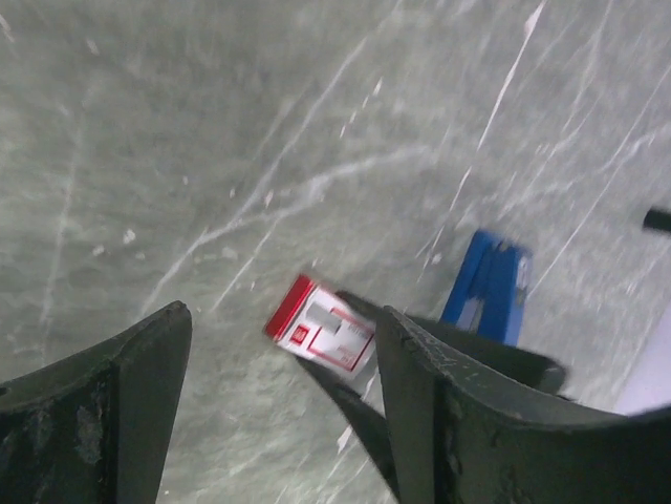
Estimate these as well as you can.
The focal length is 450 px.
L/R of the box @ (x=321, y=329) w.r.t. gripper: Right
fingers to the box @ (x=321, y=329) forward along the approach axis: 45 millimetres
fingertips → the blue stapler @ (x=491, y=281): 218 millimetres
